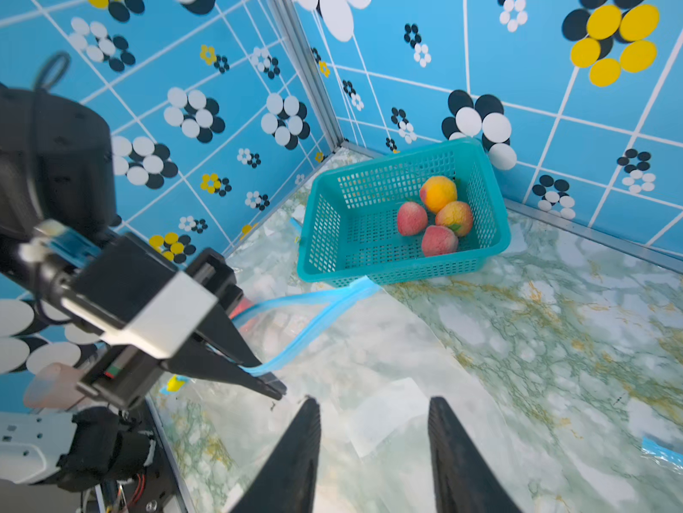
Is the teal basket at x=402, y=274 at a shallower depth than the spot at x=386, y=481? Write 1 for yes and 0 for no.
0
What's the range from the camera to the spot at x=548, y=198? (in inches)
19.7 inches
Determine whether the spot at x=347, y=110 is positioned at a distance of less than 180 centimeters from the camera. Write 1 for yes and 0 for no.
1
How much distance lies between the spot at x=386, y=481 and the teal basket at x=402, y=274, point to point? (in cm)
27.8 centimeters
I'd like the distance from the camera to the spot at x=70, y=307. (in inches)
4.6 inches
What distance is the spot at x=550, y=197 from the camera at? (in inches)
19.5 inches
